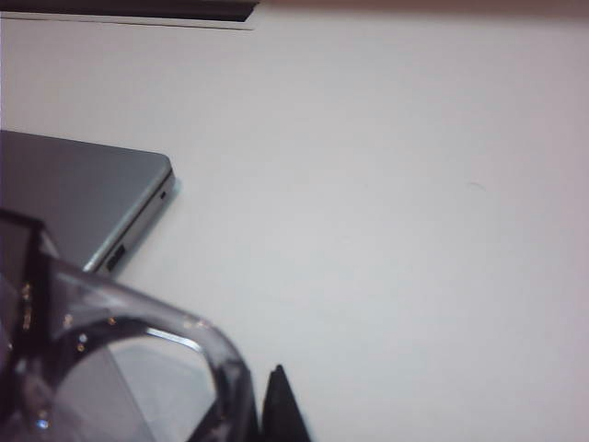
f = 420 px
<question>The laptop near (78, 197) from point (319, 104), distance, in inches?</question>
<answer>The distance is about 6.6 in.</answer>
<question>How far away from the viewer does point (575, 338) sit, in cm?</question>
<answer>Point (575, 338) sits about 16.8 cm away.</answer>
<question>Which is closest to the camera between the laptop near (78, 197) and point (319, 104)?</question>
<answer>The laptop near (78, 197) is nearer the lens.</answer>
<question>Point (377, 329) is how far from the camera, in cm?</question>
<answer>I'd say 17.5 cm.</answer>
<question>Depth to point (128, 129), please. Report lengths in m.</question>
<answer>About 0.290 m from the camera.</answer>
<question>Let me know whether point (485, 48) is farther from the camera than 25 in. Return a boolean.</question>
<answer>False</answer>
